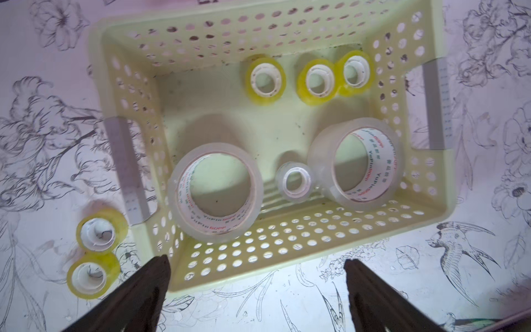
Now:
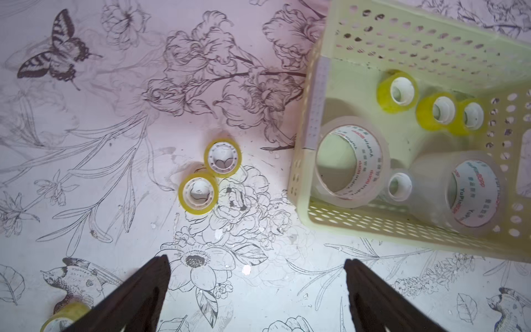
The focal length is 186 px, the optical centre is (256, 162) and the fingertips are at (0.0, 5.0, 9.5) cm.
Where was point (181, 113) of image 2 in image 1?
[43, 204]
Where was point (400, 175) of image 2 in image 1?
[294, 169]
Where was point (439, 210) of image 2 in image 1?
[335, 196]
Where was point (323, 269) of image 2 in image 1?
[253, 284]
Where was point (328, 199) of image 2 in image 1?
[208, 239]
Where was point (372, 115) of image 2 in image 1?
[248, 116]
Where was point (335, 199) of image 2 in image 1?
[217, 235]
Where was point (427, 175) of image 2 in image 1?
[322, 158]
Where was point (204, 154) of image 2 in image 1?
[77, 239]
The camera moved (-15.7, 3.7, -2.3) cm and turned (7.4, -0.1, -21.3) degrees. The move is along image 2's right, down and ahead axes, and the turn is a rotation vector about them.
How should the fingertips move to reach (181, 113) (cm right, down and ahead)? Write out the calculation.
Match in image 1: (43, 204)
Lens distortion: small
Corrected for the turn = (43, 204) rotated by (-7.4, 0.1, 21.3) degrees = (37, 147)
Shift in x = 37 − 181 = -144 px
Pixels from centre = 37 − 256 = -219 px
Depth = (focal length × move right − pixels from centre × move ahead) / shift = (186 × (-15.7) − (-219) × (-2.3)) / (-144) = (-2920.2 − 503.7) / (-144) = -3423.9 / (-144) = 23.8 cm
Right of the camera ≈ -9.5 cm
Down from the camera ≈ -5.8 cm
Offset = (right, down, depth) − fingertips = (-9.5, -5.8, 23.8) − (0.0, 5.0, 9.5) = (-9.5, -10.8, 14.3) cm
Between the fingers? no
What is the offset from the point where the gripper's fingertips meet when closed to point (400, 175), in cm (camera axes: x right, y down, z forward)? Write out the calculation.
Match in image 1: (294, 169)
Lens distortion: small
Corrected for the turn = (294, 169) rotated by (-7.4, 0.1, 21.3) degrees = (285, 207)
Shift in x = 285 − 400 = -115 px
Pixels from centre = 285 − 256 = 29 px
Depth = (focal length × move right − pixels from centre × move ahead) / shift = (186 × (-15.7) − 29 × (-2.3)) / (-115) = (-2920.2 − (-66.7)) / (-115) = -2853.5 / (-115) = 24.8 cm
Right of the camera ≈ 19.3 cm
Down from the camera ≈ 1.6 cm
Offset = (right, down, depth) − fingertips = (19.3, 1.6, 24.8) − (0.0, 5.0, 9.5) = (19.3, -3.4, 15.3) cm
Between the fingers? no
